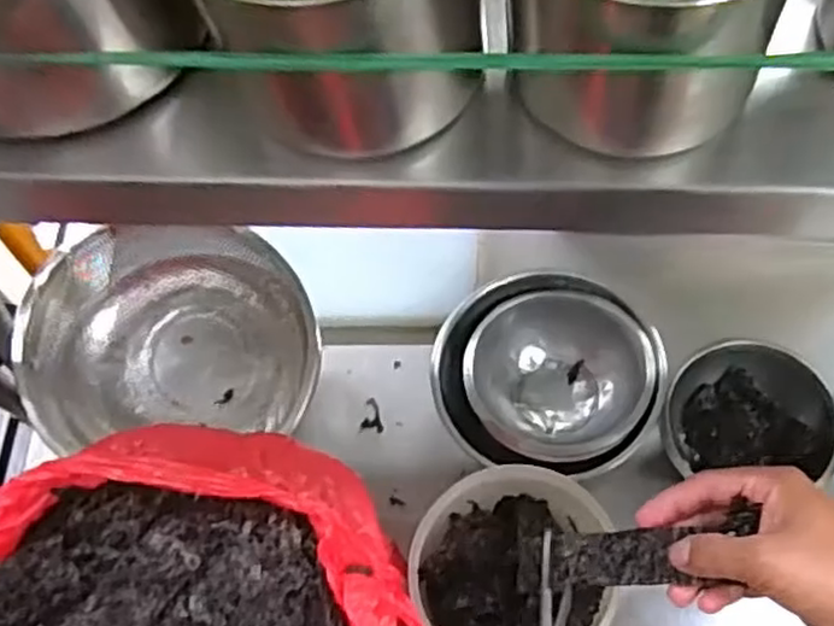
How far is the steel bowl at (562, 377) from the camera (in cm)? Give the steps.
Opposite edges: (461, 374), (662, 374)
Actual size ≈ 17.6 cm
Apparent size = 662 − 461 = 201 px
Focal length ≈ 820 px
Distance = focal length × actual size / apparent size = 820 × 17.6 / 201 = 71.8 cm
